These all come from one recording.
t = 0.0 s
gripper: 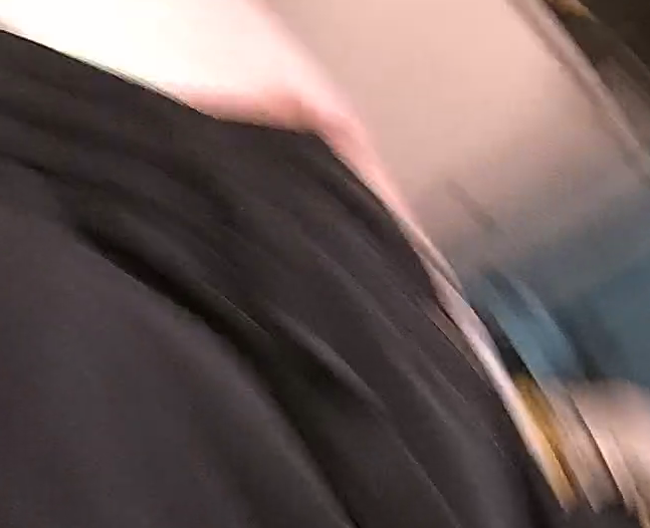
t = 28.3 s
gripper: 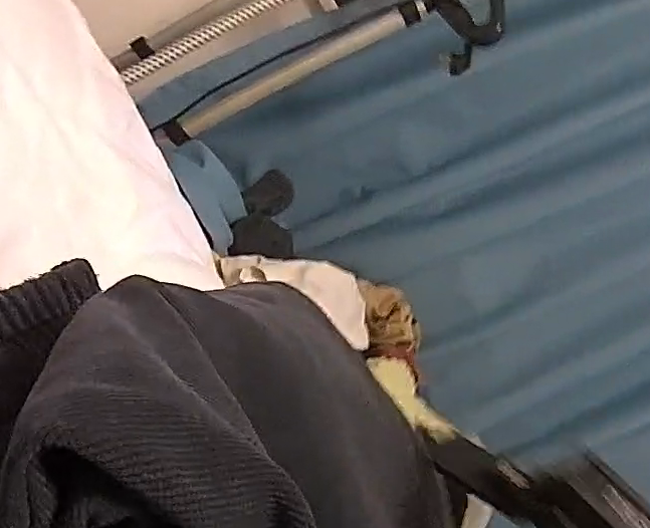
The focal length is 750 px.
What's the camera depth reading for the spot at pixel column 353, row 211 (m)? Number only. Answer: 1.50
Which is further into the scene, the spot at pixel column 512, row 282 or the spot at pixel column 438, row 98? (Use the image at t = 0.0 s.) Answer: spot at pixel column 438, row 98
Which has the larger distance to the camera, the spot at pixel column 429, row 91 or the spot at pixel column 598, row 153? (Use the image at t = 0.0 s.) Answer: spot at pixel column 429, row 91
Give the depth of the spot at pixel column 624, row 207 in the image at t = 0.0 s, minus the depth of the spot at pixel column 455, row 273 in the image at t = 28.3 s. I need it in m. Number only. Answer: -0.34
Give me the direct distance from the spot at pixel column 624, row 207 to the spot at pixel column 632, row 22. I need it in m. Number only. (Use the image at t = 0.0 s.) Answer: 0.57
